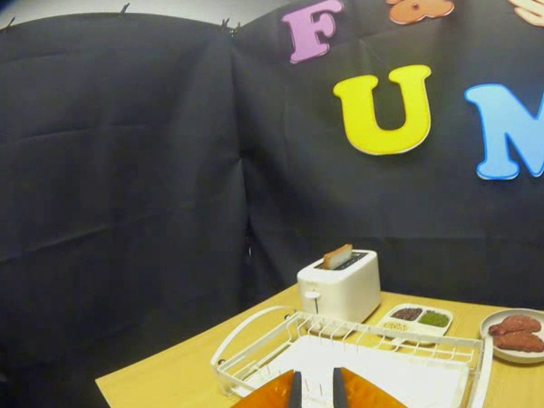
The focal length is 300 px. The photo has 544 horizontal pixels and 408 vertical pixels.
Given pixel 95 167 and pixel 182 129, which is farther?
pixel 182 129

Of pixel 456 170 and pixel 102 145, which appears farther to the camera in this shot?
pixel 102 145

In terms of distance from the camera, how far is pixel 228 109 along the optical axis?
115.1cm

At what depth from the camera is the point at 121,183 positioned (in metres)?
0.880

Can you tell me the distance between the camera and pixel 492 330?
415mm

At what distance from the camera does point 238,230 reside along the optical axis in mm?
1165

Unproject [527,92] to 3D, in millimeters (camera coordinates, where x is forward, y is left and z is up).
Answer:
(499, -612, 382)

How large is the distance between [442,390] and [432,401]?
3.2 cm

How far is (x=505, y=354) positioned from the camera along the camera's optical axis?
32.2 centimetres

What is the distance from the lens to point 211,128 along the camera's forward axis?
3.622ft

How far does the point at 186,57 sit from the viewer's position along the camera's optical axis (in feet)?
3.352

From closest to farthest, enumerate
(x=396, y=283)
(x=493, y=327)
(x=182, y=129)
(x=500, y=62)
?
(x=493, y=327) → (x=500, y=62) → (x=396, y=283) → (x=182, y=129)

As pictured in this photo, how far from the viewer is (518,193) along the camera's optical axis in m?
0.558

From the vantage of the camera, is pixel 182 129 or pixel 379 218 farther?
pixel 182 129

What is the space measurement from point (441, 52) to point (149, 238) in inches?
43.73

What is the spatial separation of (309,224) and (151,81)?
0.843m

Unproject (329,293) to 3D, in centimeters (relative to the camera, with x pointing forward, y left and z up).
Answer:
(54.8, -11.1, -19.9)

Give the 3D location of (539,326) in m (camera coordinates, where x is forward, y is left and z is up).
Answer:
(0.368, -0.538, -0.261)

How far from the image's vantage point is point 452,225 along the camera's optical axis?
27.15 inches

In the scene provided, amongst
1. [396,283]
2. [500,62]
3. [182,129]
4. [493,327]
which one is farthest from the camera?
[182,129]

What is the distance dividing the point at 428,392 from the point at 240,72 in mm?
1334

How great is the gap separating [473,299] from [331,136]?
716 mm

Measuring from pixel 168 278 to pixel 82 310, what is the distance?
335 millimetres
